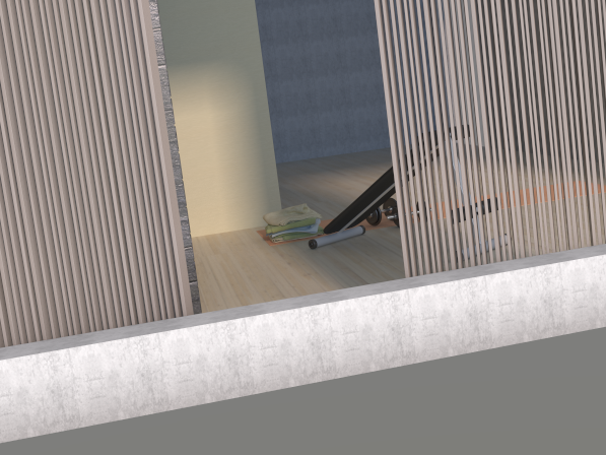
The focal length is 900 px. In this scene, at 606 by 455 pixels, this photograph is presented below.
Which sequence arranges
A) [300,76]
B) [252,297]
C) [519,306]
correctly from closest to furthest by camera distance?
[519,306] < [252,297] < [300,76]

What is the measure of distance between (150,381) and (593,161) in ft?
6.92

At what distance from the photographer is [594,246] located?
395 cm

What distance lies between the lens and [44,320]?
142 inches

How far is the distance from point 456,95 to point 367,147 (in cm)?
904

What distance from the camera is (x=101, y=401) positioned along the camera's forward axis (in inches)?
137

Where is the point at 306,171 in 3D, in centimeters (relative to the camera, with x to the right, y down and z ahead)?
(4, -70, 1109)

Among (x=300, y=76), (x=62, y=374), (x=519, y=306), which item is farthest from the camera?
(x=300, y=76)

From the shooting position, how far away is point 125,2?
3482 mm

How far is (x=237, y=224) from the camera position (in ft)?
23.8

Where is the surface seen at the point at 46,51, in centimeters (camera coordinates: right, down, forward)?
(-99, -68, 348)

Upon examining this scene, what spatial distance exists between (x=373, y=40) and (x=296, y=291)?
8.27 meters

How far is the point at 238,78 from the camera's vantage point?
7103 mm

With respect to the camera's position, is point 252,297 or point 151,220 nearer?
point 151,220

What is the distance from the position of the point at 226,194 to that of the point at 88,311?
12.0 ft

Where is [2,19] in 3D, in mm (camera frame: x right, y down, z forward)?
(-1136, -786, 3402)

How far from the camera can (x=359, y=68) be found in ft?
41.4

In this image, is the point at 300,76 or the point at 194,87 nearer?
the point at 194,87

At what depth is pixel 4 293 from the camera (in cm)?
355

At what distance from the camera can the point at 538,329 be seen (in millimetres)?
3770

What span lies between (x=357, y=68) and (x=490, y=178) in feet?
29.5

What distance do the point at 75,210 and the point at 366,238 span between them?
2.99 meters

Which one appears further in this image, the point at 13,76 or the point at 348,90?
the point at 348,90
